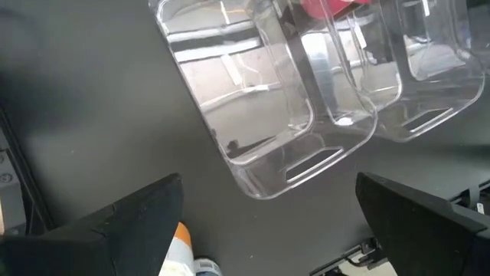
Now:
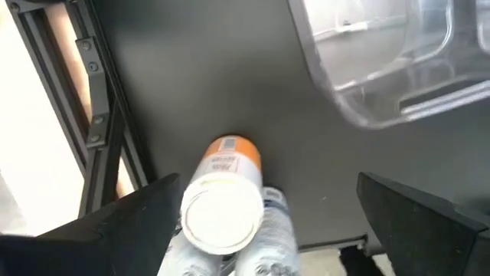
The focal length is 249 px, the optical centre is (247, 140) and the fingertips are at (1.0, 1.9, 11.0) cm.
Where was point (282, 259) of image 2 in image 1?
out of view
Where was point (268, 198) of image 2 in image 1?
[202, 270]
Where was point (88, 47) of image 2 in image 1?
[1, 161]
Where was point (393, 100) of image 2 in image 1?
[281, 171]
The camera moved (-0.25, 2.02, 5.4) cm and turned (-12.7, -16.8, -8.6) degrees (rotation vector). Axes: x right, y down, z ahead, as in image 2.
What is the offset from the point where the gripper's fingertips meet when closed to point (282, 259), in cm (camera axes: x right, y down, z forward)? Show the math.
Match in image 1: out of view, so can't triangulate
Depth by eye ≈ 19.1 cm
Right of the camera = (x − centre x) × depth / focal length = (282 − 247) × 19.1 / 249 = 2.7 cm
Down from the camera = (y − centre y) × depth / focal length = (259 − 140) × 19.1 / 249 = 9.1 cm
Offset = (right, down, depth) − fingertips = (2.7, 9.1, 19.1) − (1.0, 1.9, 11.0) = (1.7, 7.2, 8.1) cm
Between the fingers? no
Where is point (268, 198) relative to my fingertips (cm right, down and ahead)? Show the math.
Match in image 1: (202, 270)
Lens distortion: small
Corrected for the turn = (202, 270) rotated by (12.7, 16.8, 8.6) degrees = (263, 202)
Shift in x = 263 − 268 = -5 px, too small to triangulate
Depth by eye ≈ 28.6 cm
Right of the camera = (x − centre x) × depth / focal length = (268 − 247) × 28.6 / 249 = 2.4 cm
Down from the camera = (y − centre y) × depth / focal length = (198 − 140) × 28.6 / 249 = 6.7 cm
Offset = (right, down, depth) − fingertips = (2.4, 6.7, 28.6) − (1.0, 1.9, 11.0) = (1.4, 4.8, 17.6) cm
Between the fingers? no
